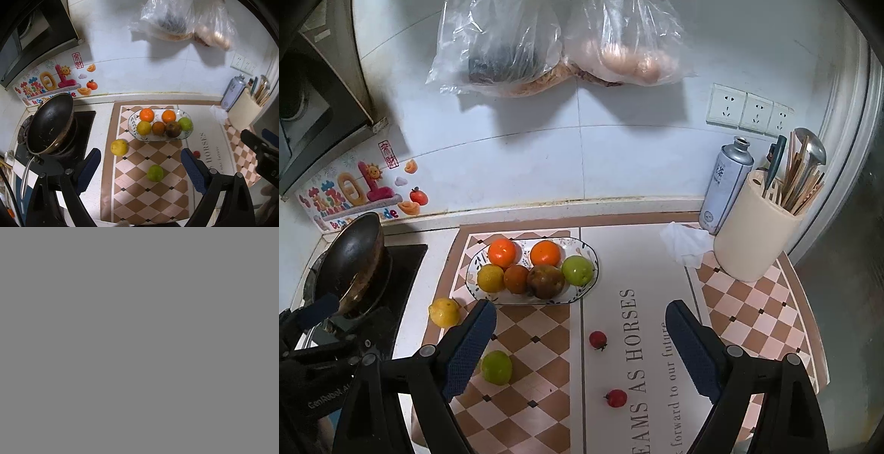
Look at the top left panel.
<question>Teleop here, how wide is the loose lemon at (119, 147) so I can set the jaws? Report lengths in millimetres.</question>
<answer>63 millimetres or so.</answer>
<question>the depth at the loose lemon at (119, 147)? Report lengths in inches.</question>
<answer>Estimated at 13.6 inches.</answer>
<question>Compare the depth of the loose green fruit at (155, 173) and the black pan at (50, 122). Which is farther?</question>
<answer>That's the black pan.</answer>
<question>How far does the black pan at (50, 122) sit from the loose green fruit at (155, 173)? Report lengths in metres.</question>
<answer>0.534 metres</answer>
